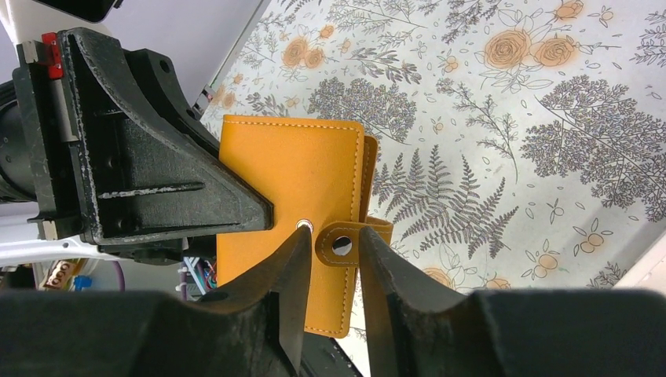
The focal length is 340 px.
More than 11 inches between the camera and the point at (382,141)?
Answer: yes
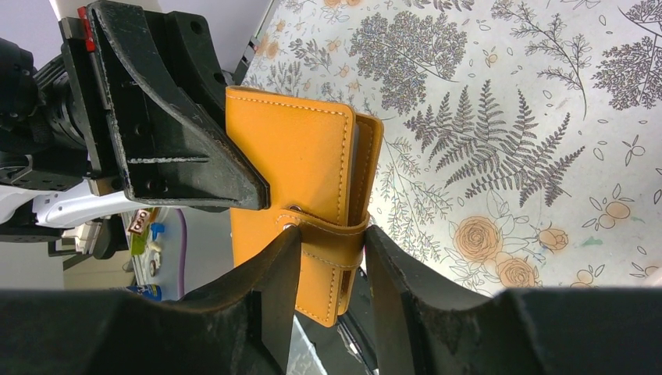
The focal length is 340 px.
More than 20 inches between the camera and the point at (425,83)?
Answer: no
